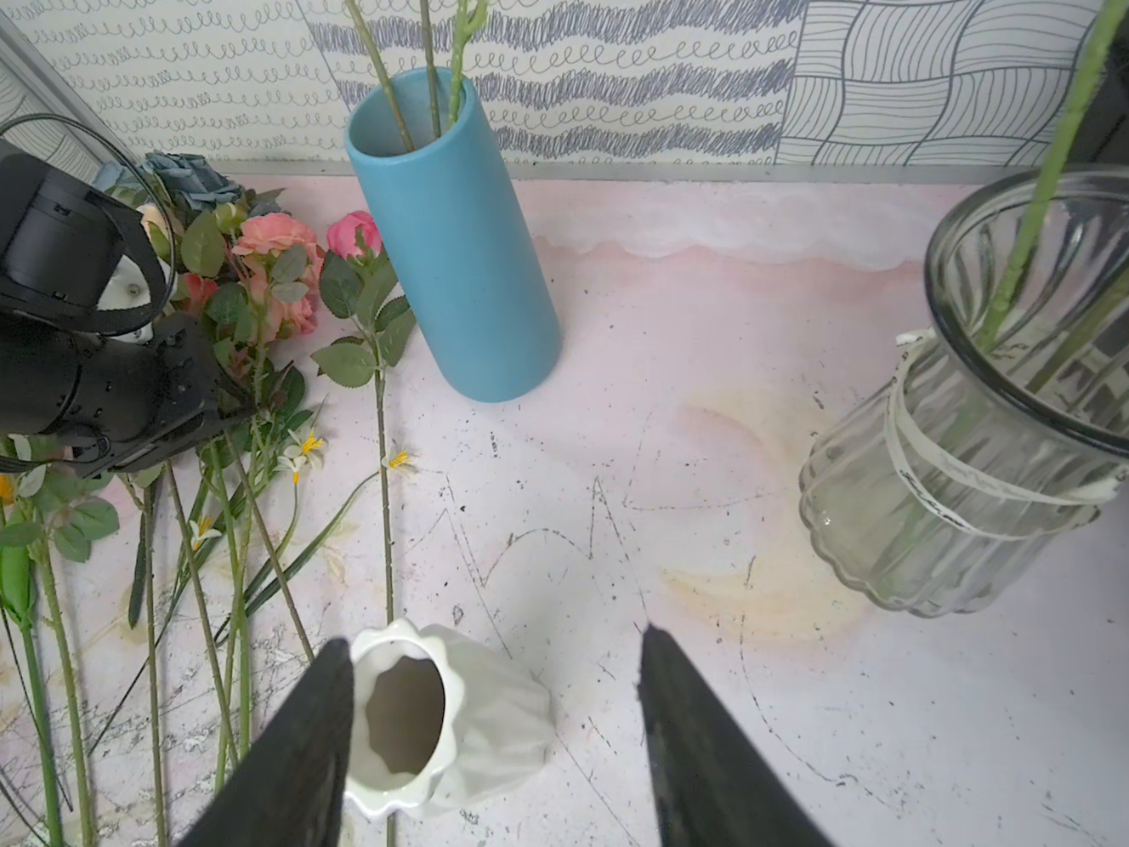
- If you stood in front of the camera looking at it, would the pink rosebud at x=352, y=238 be on your right?
= yes
- If you crop this photo a little at a time from the bottom edge, which of the pink rosebud or the small white vase at x=454, y=724 gets cut off first?
= the small white vase
- With fake shallow focus locked on the nearest part of the scene, which of the small white vase at x=454, y=724 or the pink rosebud would look softer?
= the pink rosebud
